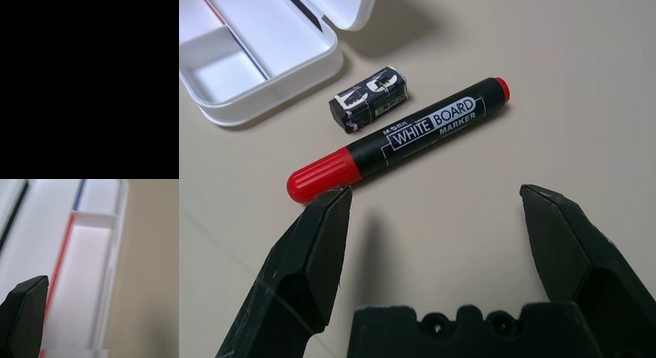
- the spot at pixel <15, 197>/the spot at pixel <170, 278> closer to camera: the spot at pixel <170, 278>
- distance camera to the spot at pixel <42, 224>: 22 cm
- measured distance the spot at pixel <42, 224> to the tray at <88, 252>: 5 cm
- estimated depth of the spot at pixel <119, 219>: 21 cm
